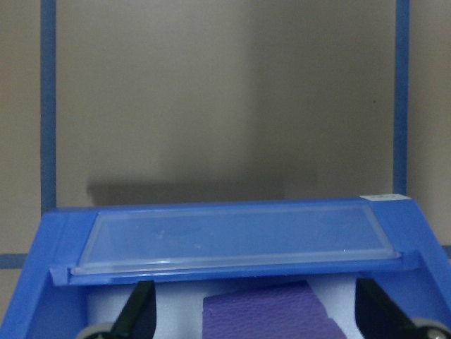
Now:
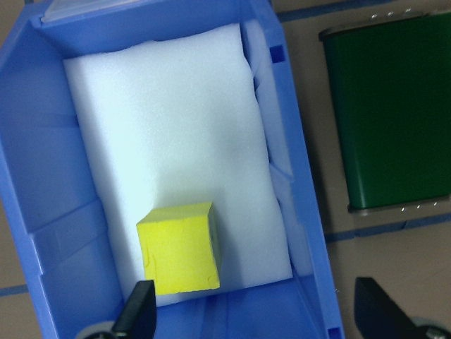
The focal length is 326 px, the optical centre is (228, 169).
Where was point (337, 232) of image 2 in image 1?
out of view
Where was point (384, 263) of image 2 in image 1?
out of view
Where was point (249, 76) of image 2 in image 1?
out of view
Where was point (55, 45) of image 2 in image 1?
[80, 286]
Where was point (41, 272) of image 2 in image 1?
out of view
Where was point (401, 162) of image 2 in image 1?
out of view
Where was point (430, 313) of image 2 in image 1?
out of view
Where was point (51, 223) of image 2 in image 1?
out of view
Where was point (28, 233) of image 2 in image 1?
out of view
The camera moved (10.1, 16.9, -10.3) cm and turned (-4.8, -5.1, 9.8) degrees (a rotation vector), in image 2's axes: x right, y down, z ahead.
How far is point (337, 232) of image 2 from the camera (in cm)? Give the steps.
Same point in image 1: out of view, so can't triangulate
Depth by eye ≈ 35.4 cm
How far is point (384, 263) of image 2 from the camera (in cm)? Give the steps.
Same point in image 1: out of view, so can't triangulate
Depth by eye ≈ 35.7 cm
